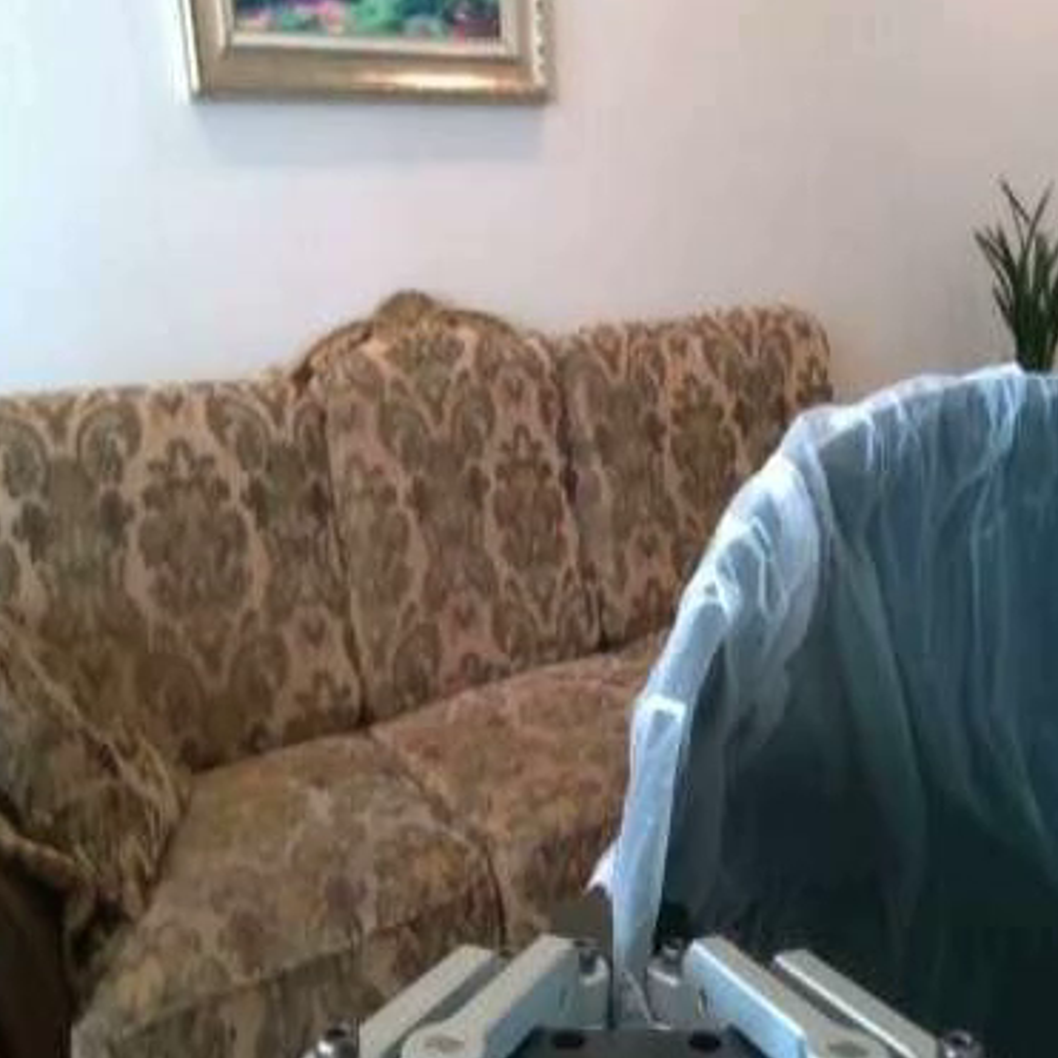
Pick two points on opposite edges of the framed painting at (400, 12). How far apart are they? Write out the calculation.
Actual size ≈ 81.2 cm
Edges: (183, 12), (546, 12)
Size in the image = 546 - 183 = 363 px
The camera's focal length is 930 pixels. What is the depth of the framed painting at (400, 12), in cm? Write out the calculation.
Distance from the camera = focal length · actual size / size in the image = 930 · 81.2 / 363 = 208.0 cm
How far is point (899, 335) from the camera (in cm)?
291.6
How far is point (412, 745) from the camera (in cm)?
164.3
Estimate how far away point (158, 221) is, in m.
1.87
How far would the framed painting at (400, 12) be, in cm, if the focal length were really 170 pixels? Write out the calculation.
Distance from the camera = focal length · actual size / size in the image = 170 · 81.2 / 363 = 38.0 cm
